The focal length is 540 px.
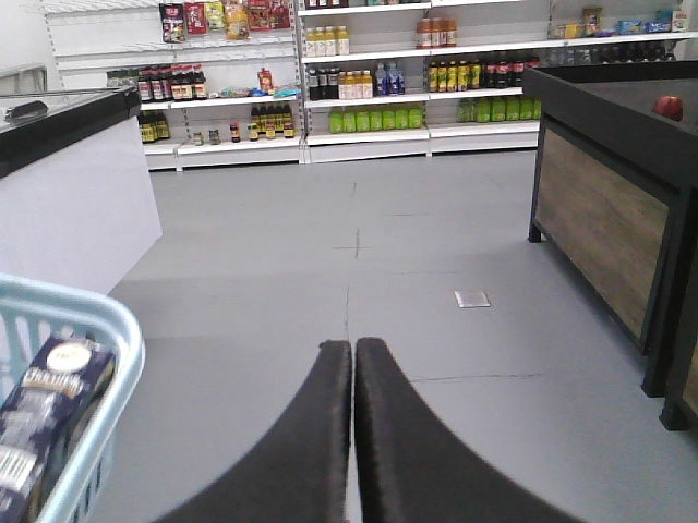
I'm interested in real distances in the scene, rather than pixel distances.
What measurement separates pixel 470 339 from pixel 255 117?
2.879 meters

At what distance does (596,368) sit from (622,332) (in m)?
0.242

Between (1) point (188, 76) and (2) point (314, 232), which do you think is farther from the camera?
(1) point (188, 76)

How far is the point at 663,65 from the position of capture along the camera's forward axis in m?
2.192

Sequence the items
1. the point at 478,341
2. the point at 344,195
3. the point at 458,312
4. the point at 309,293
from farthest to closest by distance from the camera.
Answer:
the point at 344,195
the point at 309,293
the point at 458,312
the point at 478,341

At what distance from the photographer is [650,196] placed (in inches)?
55.85

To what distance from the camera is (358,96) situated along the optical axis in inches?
153.05

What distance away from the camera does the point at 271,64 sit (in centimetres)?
410.2

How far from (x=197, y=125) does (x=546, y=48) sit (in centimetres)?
269.2

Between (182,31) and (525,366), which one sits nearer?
(525,366)

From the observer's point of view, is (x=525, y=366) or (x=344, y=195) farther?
(x=344, y=195)

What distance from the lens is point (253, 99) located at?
3899 mm

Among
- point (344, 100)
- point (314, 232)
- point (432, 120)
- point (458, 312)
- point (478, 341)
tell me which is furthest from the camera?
point (432, 120)

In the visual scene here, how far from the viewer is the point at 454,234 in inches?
102.43

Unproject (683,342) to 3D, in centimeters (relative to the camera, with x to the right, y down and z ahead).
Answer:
(79.7, 23.4, 128.9)

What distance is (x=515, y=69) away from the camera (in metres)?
3.861

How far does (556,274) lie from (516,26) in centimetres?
250.7

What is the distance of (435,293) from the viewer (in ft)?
6.872

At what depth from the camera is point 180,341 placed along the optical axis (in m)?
1.895

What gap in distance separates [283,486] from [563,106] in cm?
194.0

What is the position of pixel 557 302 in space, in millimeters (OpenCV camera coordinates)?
(769, 212, 1977)

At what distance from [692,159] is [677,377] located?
0.536m

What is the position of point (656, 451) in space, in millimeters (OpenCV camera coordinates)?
(748, 503, 1315)
